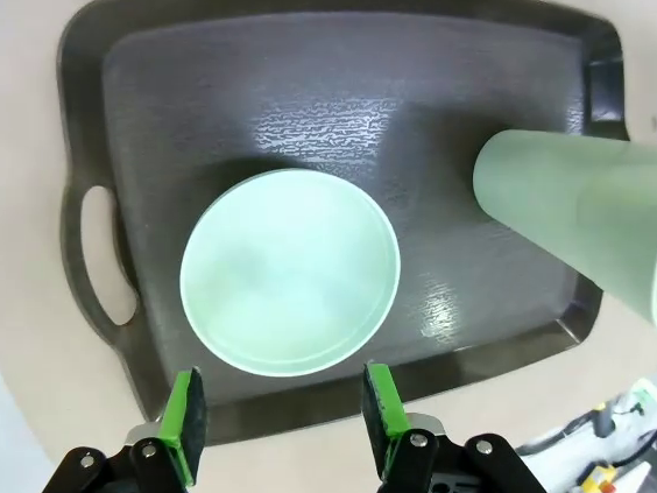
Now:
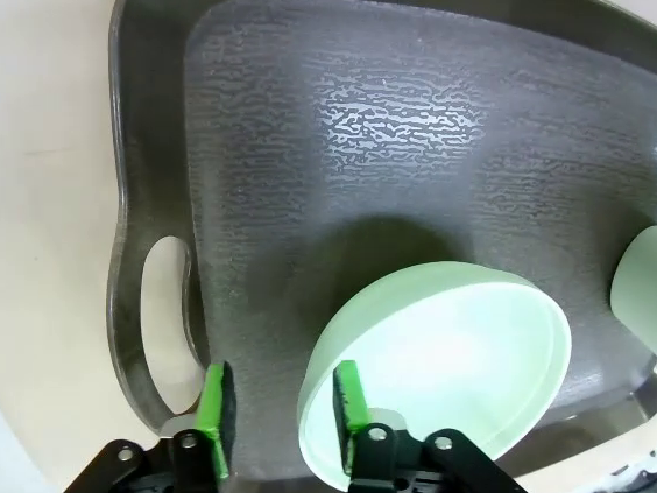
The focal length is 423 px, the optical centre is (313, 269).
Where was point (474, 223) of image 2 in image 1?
[315, 155]
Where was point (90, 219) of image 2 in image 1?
[53, 185]
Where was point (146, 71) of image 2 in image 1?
[79, 83]
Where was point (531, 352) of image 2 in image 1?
[371, 240]
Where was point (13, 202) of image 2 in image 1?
[4, 180]
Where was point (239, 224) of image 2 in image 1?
[146, 175]
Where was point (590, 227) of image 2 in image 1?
[428, 150]
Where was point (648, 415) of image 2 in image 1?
[579, 337]
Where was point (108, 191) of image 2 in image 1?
[64, 165]
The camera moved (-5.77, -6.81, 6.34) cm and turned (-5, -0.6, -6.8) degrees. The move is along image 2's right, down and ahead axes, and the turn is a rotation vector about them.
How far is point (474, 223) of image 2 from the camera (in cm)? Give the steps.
Same point in image 1: (315, 155)
Lens distortion: too large to triangulate
Depth by eye ≈ 17.6 cm
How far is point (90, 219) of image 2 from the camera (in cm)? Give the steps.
Same point in image 1: (53, 185)
Lens distortion: too large to triangulate
Depth by eye ≈ 15.2 cm
